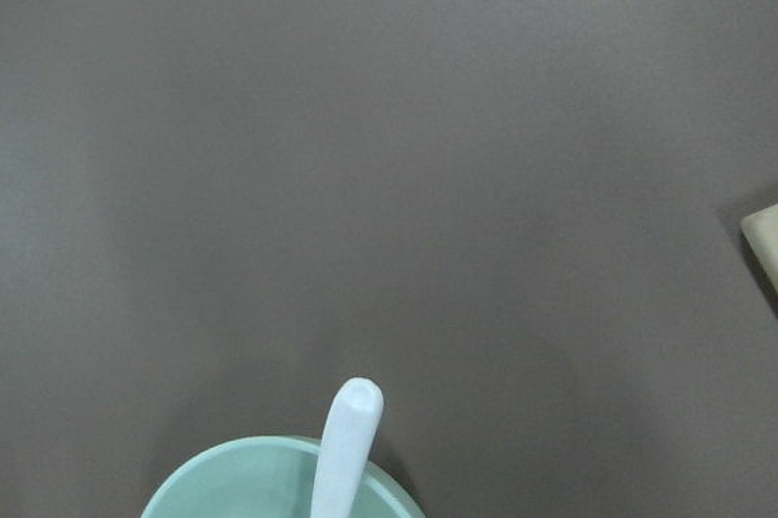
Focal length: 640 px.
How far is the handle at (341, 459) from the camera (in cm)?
21.3
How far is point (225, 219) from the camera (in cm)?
31.7
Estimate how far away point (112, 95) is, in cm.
35.0
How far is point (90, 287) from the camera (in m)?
0.341
